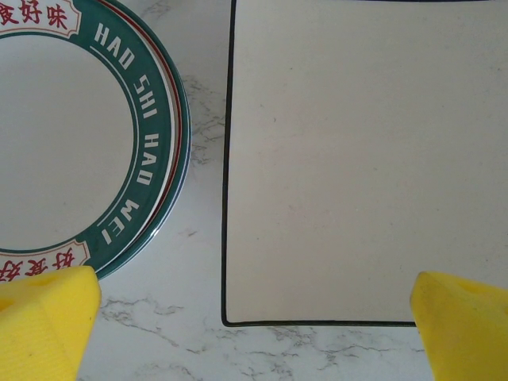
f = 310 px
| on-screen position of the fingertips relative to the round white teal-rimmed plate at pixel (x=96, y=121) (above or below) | below |
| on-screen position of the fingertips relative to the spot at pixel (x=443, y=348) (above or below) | above |
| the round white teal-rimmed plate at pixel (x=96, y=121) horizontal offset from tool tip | left: 10.1 cm |
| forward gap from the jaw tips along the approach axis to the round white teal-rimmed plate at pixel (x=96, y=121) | 11.8 cm |
